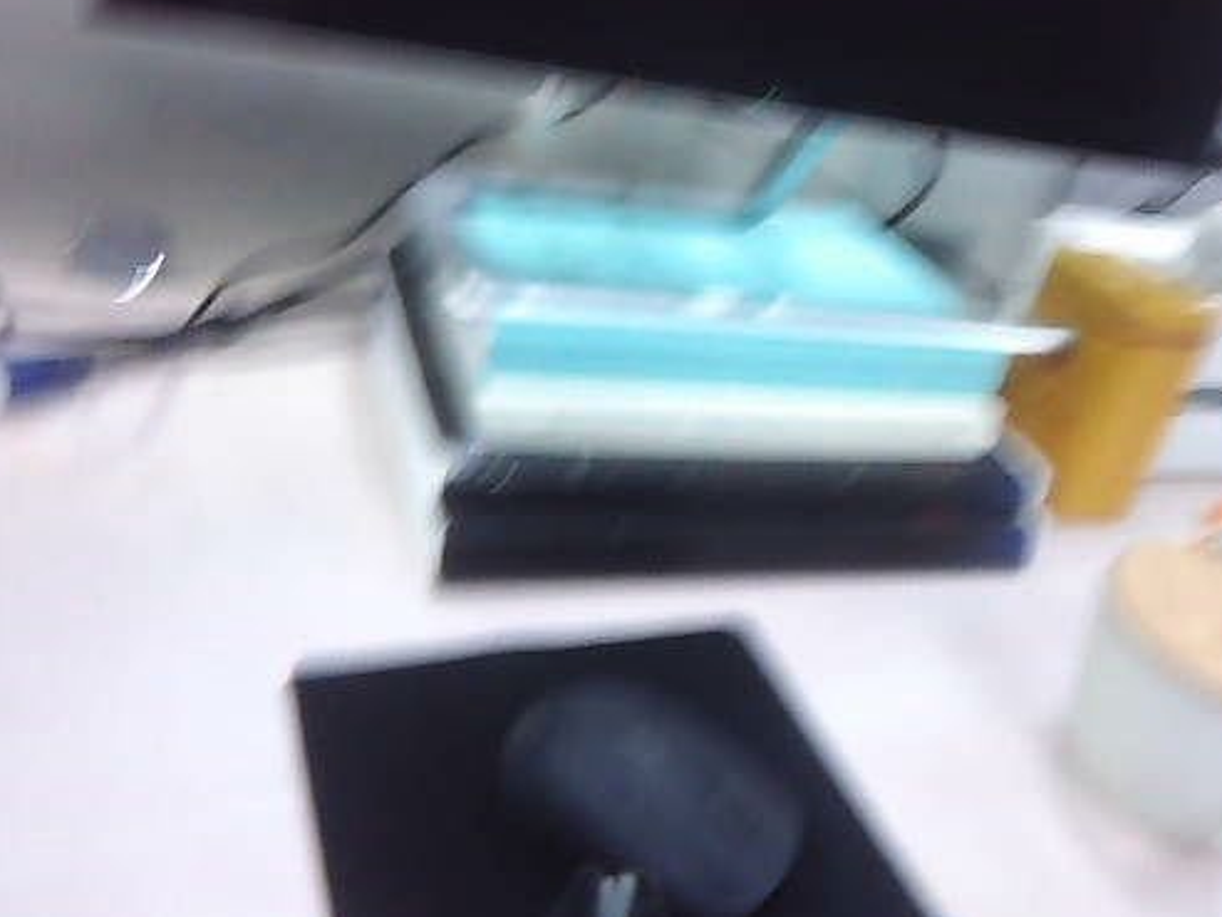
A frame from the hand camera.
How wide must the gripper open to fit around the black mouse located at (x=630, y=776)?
54 mm

